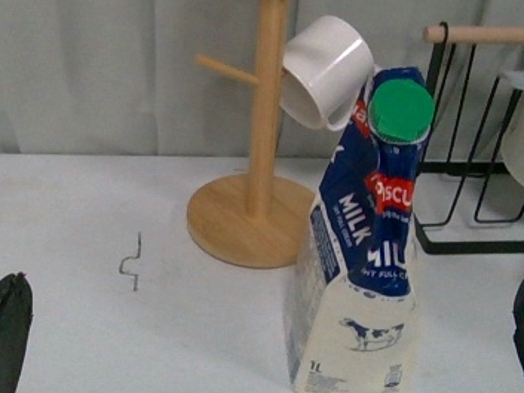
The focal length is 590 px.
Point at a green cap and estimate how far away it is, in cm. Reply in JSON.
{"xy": [401, 103], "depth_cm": 29.0}
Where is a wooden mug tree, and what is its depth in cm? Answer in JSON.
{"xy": [245, 217], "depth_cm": 51.8}
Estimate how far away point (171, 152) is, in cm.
61.9
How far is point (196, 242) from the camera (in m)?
0.502
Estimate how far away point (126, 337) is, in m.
0.419
